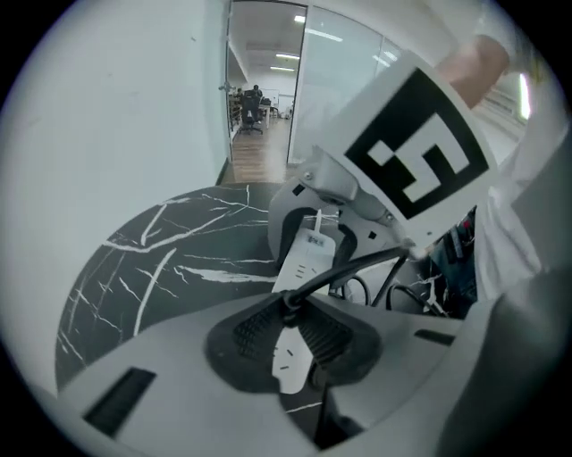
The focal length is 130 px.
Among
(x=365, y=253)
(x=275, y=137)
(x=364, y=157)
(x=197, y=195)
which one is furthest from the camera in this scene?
(x=275, y=137)

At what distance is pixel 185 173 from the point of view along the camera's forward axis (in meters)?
0.690

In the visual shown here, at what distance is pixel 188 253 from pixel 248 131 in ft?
13.891

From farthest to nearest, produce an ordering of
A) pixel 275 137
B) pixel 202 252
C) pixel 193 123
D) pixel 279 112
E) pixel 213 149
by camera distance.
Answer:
pixel 279 112 → pixel 275 137 → pixel 213 149 → pixel 193 123 → pixel 202 252

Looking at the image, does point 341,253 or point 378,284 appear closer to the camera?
point 341,253

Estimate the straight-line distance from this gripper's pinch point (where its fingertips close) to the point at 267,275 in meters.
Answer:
0.077

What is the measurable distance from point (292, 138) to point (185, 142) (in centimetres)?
156.9

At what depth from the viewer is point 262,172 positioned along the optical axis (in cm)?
178.3

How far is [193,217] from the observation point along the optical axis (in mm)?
229

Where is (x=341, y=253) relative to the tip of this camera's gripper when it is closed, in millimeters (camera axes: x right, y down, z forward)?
(58, -25, 41)

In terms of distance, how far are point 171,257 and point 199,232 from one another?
0.205ft

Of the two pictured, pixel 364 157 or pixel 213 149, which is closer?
pixel 364 157

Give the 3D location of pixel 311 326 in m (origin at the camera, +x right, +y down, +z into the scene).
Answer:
(0.019, 0.074, 0.089)

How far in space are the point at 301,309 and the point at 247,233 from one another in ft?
0.509

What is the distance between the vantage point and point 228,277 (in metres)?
0.169

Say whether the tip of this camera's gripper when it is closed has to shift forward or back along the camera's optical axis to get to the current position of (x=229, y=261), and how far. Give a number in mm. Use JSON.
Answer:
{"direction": "forward", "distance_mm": 74}

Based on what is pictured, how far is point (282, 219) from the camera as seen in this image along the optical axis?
13.9cm

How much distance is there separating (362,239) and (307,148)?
2.201 metres

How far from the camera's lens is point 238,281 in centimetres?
16.7

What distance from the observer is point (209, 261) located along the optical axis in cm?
17.8

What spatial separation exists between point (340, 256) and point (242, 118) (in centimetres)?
435.7

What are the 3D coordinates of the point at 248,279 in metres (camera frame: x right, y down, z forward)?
(-0.050, 0.067, 0.171)

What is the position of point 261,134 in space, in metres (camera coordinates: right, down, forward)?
(-0.674, -2.623, 3.209)

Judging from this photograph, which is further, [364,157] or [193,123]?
[193,123]

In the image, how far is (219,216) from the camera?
0.781 feet

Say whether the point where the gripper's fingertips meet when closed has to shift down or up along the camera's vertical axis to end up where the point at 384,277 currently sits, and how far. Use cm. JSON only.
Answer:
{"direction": "down", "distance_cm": 2.9}

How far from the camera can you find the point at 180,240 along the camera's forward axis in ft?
0.631
